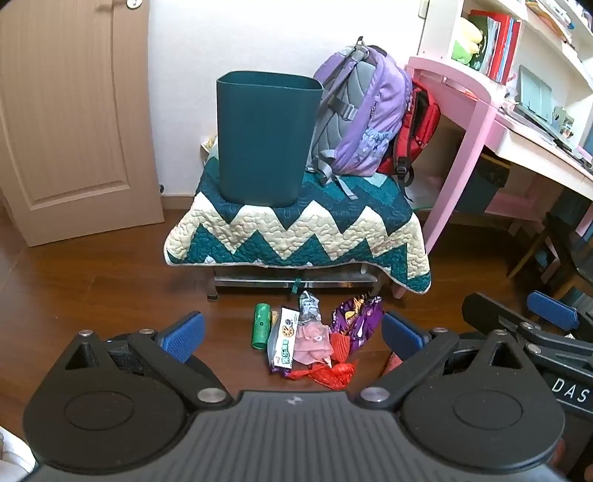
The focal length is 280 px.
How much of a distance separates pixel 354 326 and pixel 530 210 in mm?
1517

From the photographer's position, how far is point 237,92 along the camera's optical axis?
17.63 inches

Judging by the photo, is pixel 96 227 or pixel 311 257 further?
pixel 96 227

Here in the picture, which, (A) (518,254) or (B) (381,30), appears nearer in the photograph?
(B) (381,30)

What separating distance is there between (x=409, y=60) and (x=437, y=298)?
37.37 inches

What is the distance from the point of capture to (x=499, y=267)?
123.3cm

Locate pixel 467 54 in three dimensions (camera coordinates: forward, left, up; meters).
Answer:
(0.646, -0.601, 0.673)

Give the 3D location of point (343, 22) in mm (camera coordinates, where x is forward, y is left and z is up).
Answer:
(712, -167, 776)

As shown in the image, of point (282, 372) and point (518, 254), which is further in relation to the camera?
point (518, 254)

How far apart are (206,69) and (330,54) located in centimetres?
43.4

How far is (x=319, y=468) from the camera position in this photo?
3.9 centimetres

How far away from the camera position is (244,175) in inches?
23.23

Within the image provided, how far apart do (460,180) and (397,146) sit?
240 mm

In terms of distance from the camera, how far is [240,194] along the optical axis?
626mm

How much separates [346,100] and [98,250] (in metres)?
1.092

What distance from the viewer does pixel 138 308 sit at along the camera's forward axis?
2.691ft

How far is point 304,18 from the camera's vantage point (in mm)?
696

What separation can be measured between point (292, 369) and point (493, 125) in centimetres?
83.7

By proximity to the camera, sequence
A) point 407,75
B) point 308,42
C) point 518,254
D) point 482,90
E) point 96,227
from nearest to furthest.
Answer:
point 482,90 < point 407,75 < point 308,42 < point 96,227 < point 518,254

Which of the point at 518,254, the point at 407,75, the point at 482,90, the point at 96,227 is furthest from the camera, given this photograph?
the point at 518,254

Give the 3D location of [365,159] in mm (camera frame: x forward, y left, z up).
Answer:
(772, -207, 259)

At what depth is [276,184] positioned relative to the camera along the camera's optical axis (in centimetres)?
60.9

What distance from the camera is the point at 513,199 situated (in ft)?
4.219
